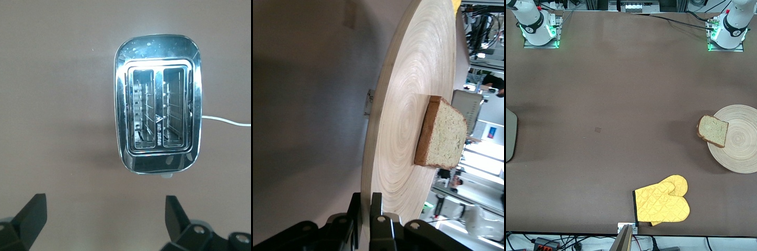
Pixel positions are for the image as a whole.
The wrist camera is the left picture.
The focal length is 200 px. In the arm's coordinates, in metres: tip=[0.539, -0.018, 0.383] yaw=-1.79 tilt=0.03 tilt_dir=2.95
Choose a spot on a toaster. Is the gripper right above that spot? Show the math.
Toaster: pixel (158, 125)
Going straight down, the gripper lands at: (115, 127)
Offset right in the image ≈ 0.079 m
Offset up in the image ≈ 0.030 m
Image right, in the arm's axes = (cos(yaw), sin(yaw)) = (cos(-1.79), sin(-1.79)) = (-0.217, -0.976)
Image up, in the arm's axes = (-sin(yaw), cos(yaw)) = (0.976, -0.217)
Move = offset right · image right + offset up · image up = 0.079 · (-0.217, -0.976) + 0.030 · (0.976, -0.217) = (0.012, -0.084) m
Goal = tip + move = (0.539, -0.018) + (0.012, -0.084) = (0.551, -0.102) m
Distance to move = √(0.012² + (-0.084)²) = 0.085 m
Lined up (within 0.02 m)? 0.085 ≥ 0.02, so no
